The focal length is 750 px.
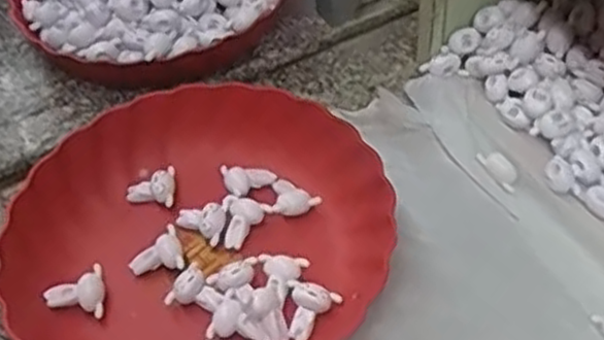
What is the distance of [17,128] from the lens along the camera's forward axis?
0.595m

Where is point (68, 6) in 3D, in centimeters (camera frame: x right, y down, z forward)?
(-19.6, -13.7, 62.2)

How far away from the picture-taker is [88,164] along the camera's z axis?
1.744 feet

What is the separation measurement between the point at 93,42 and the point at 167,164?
0.119m

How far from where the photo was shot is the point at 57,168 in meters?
0.523

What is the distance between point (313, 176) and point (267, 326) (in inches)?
4.75

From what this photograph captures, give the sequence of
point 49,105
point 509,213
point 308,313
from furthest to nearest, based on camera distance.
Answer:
1. point 49,105
2. point 509,213
3. point 308,313

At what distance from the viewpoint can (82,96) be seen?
0.617 m

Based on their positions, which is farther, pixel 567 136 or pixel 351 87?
pixel 351 87

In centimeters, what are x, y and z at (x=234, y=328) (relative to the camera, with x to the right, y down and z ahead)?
(-4.1, 9.6, 45.6)

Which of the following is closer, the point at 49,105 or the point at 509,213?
the point at 509,213

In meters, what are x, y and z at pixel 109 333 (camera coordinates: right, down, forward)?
(-0.122, 0.104, 0.472)

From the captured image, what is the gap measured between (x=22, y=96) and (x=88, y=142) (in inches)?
4.92

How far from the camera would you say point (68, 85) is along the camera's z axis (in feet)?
2.061

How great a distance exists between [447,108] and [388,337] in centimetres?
18.8

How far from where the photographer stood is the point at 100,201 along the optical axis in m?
0.527

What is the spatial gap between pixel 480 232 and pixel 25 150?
0.349 metres

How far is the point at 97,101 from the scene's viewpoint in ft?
2.021

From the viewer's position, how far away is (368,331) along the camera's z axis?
457 mm

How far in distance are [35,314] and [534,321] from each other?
30.6 centimetres

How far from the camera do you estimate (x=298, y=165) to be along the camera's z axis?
0.536 meters

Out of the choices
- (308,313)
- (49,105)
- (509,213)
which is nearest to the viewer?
(308,313)

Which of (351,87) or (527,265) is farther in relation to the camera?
(351,87)
